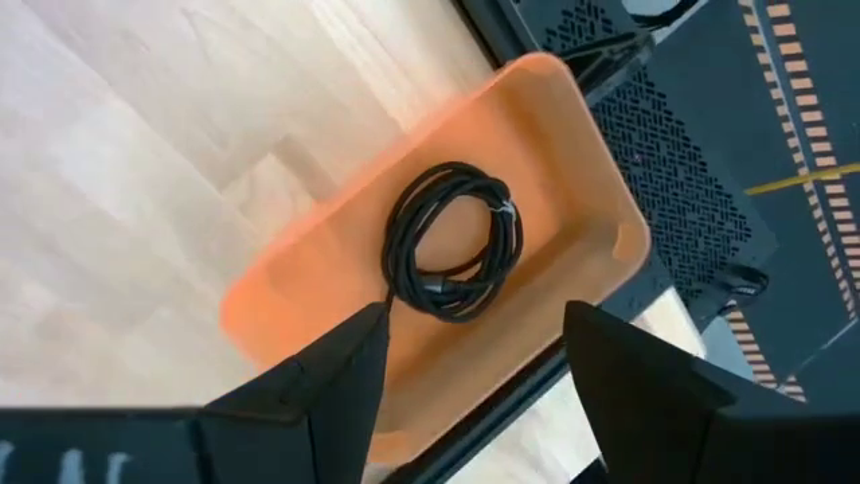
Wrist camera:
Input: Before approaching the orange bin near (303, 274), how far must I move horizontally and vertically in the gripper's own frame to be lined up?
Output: Left: 3.3 inches; down: 1.8 inches
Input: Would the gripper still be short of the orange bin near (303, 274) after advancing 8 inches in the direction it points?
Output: Nope
